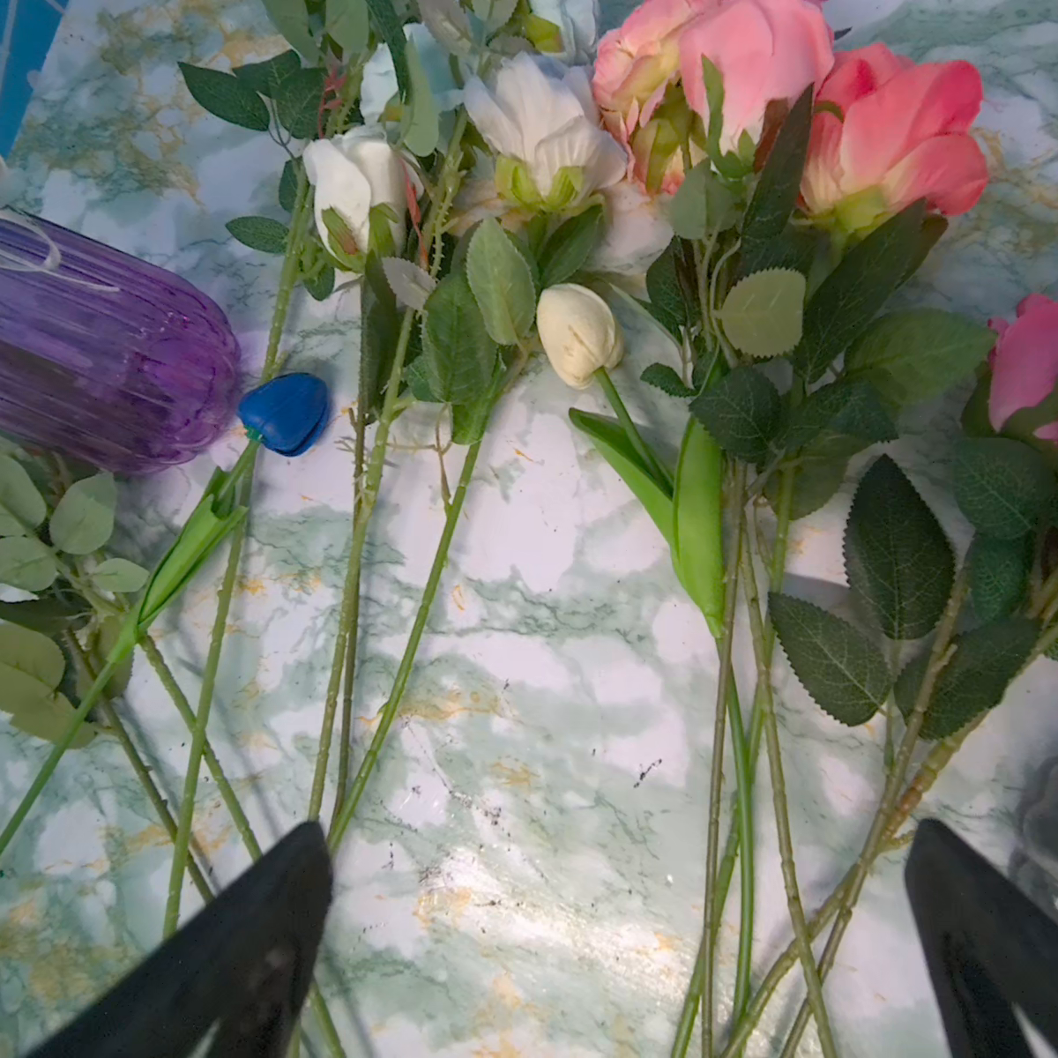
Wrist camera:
Input: Which way, right or left, would the vase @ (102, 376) travel in the picture if someone kicked it straight at the small flower @ (572, 314)?
Output: right
Input: Slicing the image top to bottom at a point between the small flower @ (572, 314) and the vase, would the small flower @ (572, 314) be in the left or right half?
Output: right
